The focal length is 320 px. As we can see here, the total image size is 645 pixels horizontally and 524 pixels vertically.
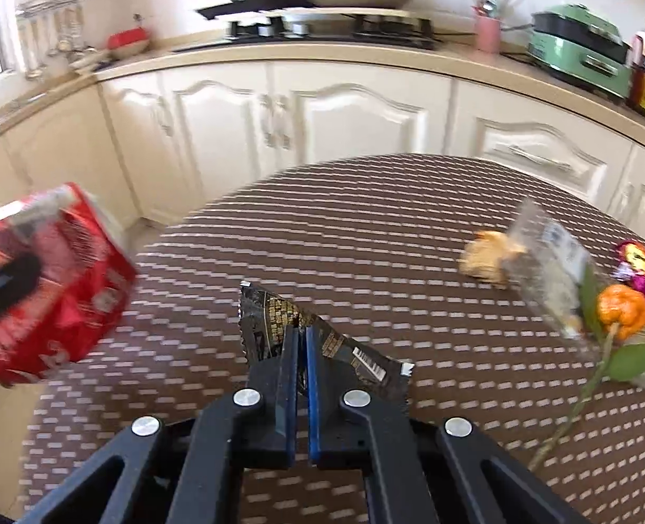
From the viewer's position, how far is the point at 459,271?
0.208m

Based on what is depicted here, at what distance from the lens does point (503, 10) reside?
652 millimetres

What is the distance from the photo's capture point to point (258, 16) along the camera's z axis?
697 mm

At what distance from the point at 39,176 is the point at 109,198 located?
1.183 ft

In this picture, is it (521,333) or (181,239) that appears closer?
(521,333)

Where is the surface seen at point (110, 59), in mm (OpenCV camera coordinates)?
(-1059, -1029, 1151)

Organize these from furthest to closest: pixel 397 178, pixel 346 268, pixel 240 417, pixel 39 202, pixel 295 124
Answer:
pixel 295 124, pixel 397 178, pixel 346 268, pixel 39 202, pixel 240 417

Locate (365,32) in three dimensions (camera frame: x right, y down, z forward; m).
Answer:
(0.130, -0.633, 0.734)

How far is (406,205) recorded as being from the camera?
265 millimetres

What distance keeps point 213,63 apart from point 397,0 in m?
0.509

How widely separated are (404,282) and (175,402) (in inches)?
5.96

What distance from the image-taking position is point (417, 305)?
189 mm

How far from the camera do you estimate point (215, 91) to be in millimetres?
741

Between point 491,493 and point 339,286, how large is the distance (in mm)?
160

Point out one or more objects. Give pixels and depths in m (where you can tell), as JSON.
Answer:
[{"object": "table", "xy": [352, 223], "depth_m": 0.248}, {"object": "pink-yellow candy wrapper", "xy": [637, 260]}, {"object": "crumpled tan scrap", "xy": [483, 255], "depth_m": 0.194}, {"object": "black snack wrapper", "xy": [342, 344]}, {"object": "clear plastic bag", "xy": [552, 265]}]

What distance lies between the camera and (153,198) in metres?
1.201

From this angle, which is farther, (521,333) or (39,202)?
(521,333)

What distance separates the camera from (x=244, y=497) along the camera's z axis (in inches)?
4.37
